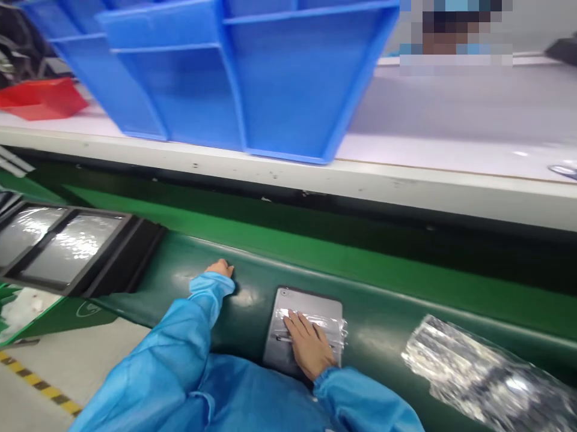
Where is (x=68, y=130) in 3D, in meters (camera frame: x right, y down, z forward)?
(-0.439, -0.236, 0.277)

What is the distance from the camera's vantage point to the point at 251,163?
0.247 m

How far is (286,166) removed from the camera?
24.3 cm

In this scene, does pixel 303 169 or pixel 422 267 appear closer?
pixel 303 169

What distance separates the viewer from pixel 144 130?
0.785 feet

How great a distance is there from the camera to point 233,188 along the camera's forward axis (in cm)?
79.0

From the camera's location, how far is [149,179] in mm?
813

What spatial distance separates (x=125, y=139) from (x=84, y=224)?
857 mm

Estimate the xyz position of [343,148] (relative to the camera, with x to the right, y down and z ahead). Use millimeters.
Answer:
(96, -168, 398)

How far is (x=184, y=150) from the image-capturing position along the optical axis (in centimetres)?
24.7

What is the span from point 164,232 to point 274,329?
1.652 ft

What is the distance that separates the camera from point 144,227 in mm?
495

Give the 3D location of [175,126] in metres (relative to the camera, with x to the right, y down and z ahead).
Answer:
(-0.151, -0.164, 0.229)

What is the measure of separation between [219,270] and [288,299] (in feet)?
0.685

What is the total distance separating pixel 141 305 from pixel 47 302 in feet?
2.038

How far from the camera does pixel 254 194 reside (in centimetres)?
79.0

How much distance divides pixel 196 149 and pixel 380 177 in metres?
0.237

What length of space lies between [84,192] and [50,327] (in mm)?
954

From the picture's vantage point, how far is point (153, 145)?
24.7 cm
